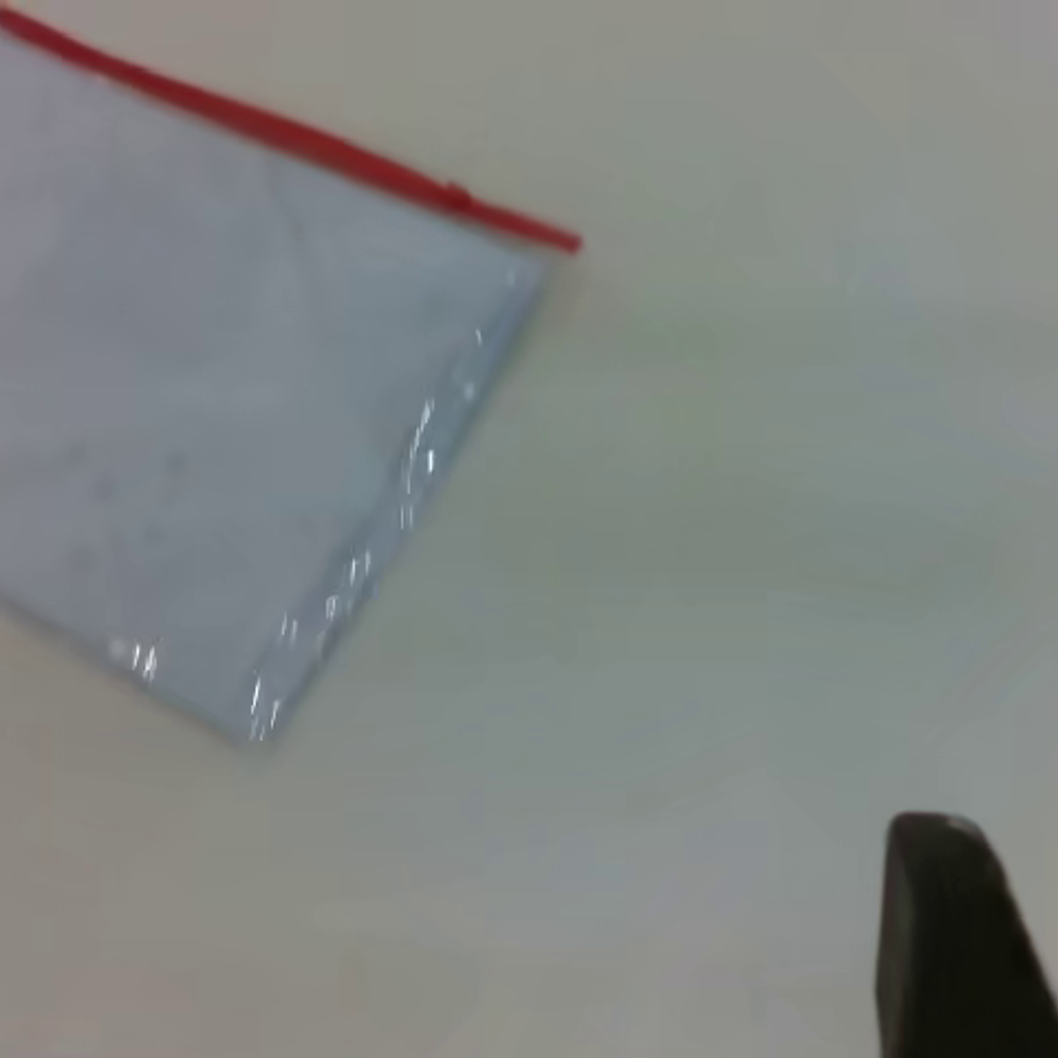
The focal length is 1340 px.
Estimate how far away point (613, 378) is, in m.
0.531
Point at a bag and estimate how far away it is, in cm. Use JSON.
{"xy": [210, 417], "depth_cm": 53.8}
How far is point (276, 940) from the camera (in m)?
0.459
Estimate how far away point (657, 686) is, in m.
0.483
